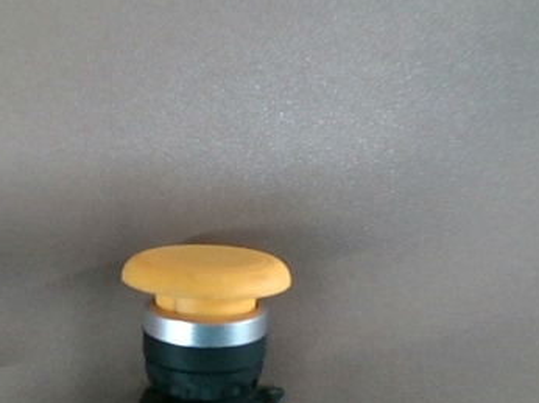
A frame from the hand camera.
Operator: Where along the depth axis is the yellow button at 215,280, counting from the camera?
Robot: 14.3cm
